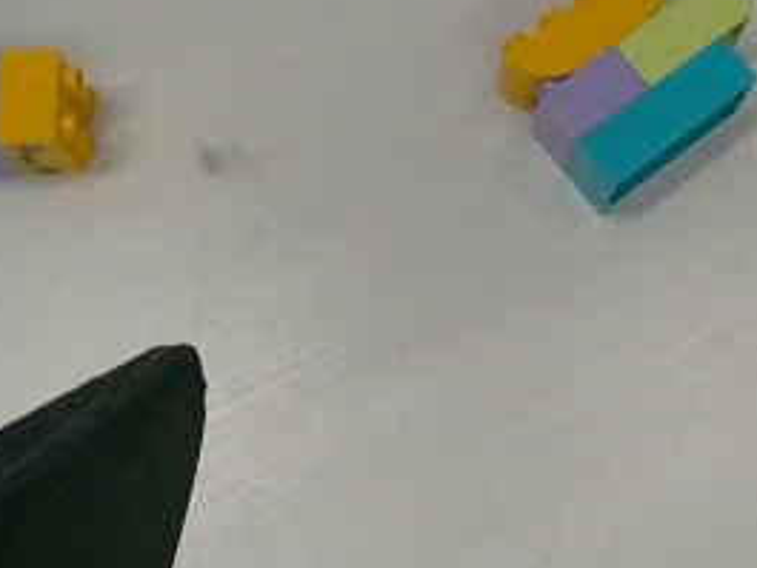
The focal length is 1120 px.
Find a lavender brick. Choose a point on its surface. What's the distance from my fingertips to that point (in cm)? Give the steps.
Where the fingertips would meet: at (474, 373), depth ≈ 14.9 cm
Lavender brick: at (607, 84), depth ≈ 36.3 cm
Forward = object depth − fingertip depth = 36.3 − 14.9 = 21.4 cm
Right of the fingertips ≈ 3.5 cm
Down from the fingertips ≈ -6.9 cm
Straight-line distance = √(forward² + right² + down²) = √(21.4² + 3.5² + (-6.9)²) = 22.8 cm
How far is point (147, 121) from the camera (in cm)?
38.1
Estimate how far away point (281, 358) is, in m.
0.361
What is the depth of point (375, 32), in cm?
39.6
